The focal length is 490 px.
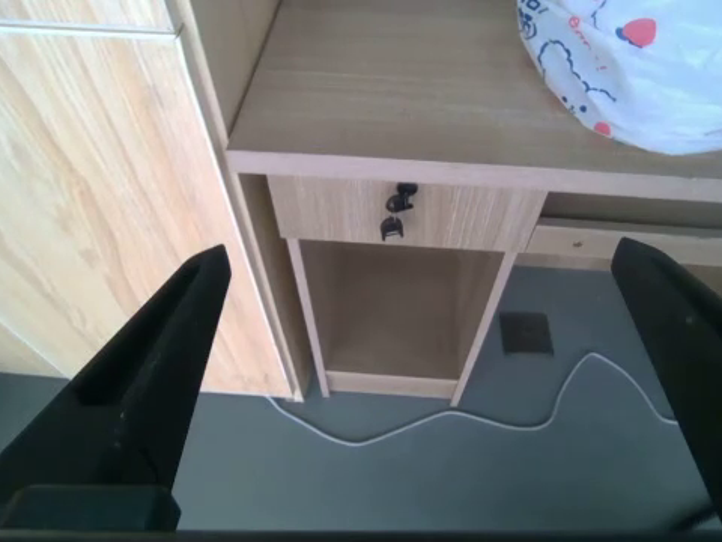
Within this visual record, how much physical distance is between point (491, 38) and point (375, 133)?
0.716ft

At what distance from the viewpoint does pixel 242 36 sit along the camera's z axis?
1.660 feet

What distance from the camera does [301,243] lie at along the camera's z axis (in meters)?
0.633

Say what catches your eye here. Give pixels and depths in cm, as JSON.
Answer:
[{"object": "white shopping bag", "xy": [658, 68], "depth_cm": 41.1}]

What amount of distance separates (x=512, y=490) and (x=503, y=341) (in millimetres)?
305

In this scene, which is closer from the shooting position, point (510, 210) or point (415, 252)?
point (510, 210)

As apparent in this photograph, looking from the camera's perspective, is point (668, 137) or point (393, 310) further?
point (393, 310)

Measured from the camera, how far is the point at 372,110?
507 millimetres

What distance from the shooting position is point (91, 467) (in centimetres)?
7.2

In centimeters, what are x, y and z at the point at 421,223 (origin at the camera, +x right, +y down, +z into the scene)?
(6.7, -5.1, 54.7)

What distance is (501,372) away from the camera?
1.060m

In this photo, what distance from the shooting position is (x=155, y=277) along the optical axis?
0.659 meters

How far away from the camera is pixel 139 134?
0.473m

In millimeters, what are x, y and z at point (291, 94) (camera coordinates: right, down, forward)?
(-72, -183, 521)

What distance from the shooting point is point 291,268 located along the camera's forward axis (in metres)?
0.761

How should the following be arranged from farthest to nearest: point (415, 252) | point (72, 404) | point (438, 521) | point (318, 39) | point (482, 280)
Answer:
point (415, 252) > point (438, 521) > point (482, 280) > point (318, 39) > point (72, 404)

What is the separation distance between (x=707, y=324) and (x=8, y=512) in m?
0.117

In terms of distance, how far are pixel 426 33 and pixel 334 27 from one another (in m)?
0.109
